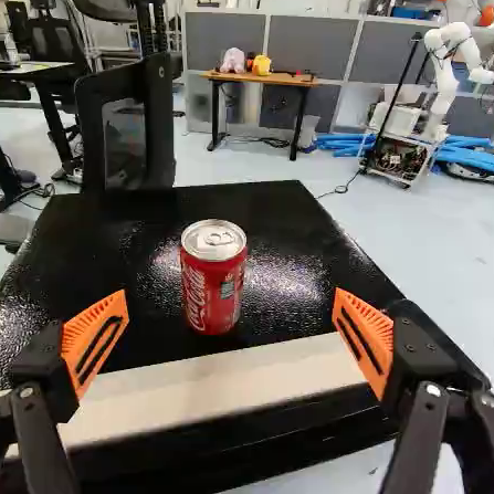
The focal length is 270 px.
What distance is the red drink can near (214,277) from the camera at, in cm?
21.3 cm

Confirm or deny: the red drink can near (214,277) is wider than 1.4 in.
Yes

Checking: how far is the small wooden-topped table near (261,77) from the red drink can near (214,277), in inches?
104.7 in

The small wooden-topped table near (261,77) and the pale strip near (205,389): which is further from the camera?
The small wooden-topped table

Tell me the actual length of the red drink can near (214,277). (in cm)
11.4 cm

